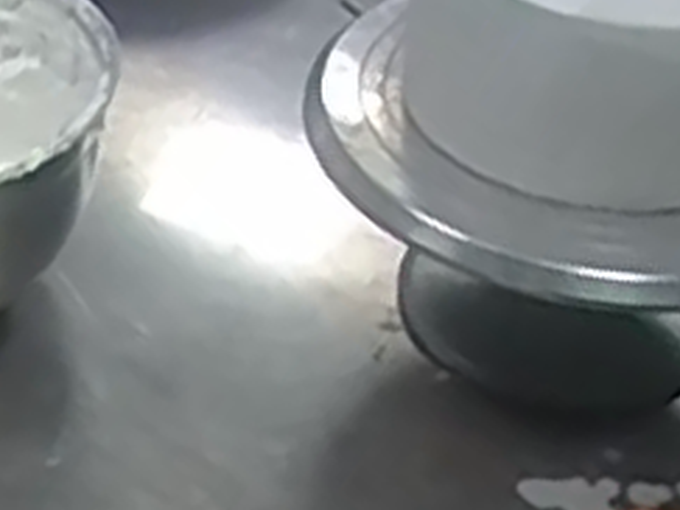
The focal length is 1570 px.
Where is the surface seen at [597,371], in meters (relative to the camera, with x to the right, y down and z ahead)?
(0.134, 0.061, 0.827)

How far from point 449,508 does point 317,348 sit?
11.4 centimetres

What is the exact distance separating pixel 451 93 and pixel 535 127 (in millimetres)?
48

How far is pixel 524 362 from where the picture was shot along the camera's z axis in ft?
2.712

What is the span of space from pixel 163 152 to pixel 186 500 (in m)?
0.297

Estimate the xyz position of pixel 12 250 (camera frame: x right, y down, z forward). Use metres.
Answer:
(-0.170, -0.002, 0.805)

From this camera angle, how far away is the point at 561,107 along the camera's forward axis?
0.710 metres

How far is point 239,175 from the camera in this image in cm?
95.9

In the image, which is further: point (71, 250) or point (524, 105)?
point (71, 250)

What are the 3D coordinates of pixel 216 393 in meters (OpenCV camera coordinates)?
(-0.063, 0.071, 0.802)

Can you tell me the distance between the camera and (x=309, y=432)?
78.7 cm

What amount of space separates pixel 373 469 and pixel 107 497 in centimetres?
13.3

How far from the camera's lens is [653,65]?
646 millimetres

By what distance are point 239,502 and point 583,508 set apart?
168 millimetres

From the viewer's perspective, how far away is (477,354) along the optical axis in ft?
2.700

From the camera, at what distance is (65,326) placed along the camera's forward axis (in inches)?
34.19

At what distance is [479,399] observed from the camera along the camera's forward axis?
81.5cm

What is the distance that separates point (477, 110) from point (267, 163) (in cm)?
22.6

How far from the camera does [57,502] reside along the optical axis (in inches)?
29.13

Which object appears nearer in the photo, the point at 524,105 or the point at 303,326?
the point at 524,105
